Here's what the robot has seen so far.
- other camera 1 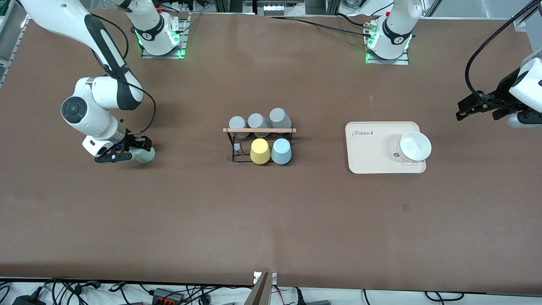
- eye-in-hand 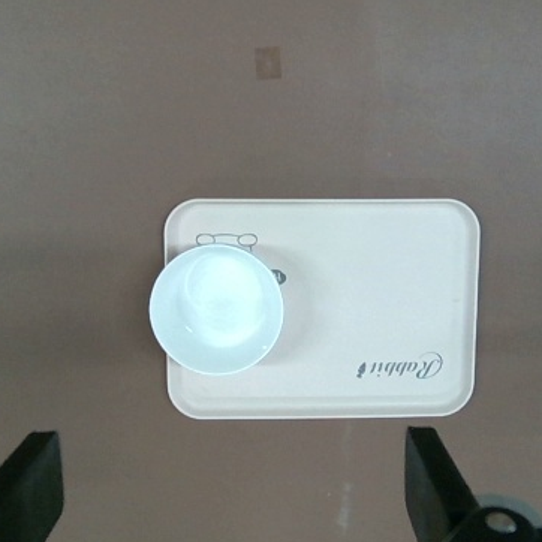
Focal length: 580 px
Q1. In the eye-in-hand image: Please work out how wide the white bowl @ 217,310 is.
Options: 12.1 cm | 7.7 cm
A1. 12.1 cm

